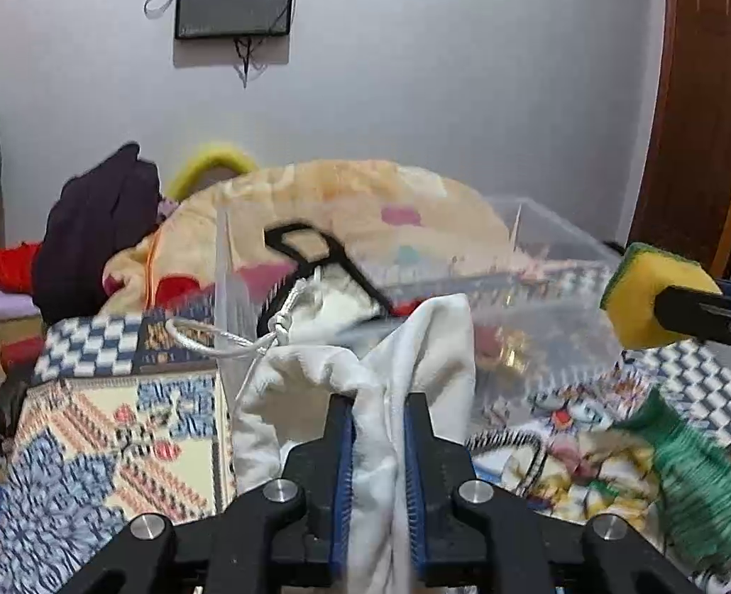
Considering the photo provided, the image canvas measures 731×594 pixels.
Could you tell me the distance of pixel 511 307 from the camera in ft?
0.662

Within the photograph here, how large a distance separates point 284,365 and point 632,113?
2521 millimetres

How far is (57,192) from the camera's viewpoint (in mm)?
1320

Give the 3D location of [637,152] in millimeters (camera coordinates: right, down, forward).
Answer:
(1519, -817, 2006)

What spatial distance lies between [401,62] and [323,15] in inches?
13.89

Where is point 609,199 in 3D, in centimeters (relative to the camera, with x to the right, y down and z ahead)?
(136.9, -54.9, 213.6)

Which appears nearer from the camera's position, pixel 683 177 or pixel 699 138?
pixel 699 138

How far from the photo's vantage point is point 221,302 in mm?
189

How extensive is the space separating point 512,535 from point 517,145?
200.5 cm

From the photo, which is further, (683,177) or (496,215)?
(683,177)

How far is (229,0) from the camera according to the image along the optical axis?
3.788 ft

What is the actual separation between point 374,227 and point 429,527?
281 millimetres

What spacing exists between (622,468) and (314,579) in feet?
0.588

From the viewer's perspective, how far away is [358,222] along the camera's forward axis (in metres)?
0.329

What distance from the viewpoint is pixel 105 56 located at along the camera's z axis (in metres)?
1.162

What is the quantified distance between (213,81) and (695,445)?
1609 mm

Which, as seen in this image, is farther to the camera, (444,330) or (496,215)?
(496,215)

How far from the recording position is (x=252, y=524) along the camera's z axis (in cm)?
6.7

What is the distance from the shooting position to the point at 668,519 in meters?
0.155

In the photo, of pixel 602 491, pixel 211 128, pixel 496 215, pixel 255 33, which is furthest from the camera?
pixel 211 128

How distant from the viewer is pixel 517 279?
15.03 inches

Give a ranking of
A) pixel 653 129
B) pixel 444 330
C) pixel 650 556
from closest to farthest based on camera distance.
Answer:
pixel 650 556 → pixel 444 330 → pixel 653 129

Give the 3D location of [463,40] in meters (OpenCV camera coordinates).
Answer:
(0.387, -1.033, 1.510)
